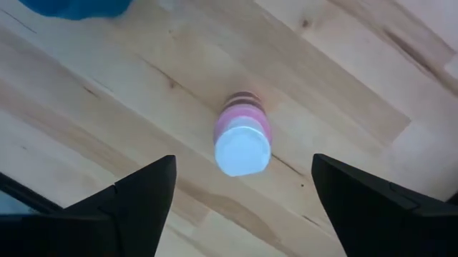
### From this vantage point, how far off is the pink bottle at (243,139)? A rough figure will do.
That's 11 centimeters.

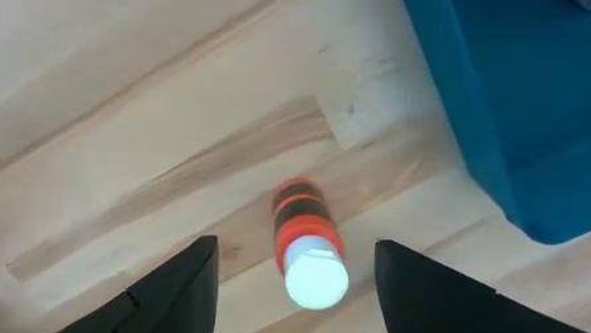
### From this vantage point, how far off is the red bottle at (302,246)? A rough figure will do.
That's 19 centimeters.

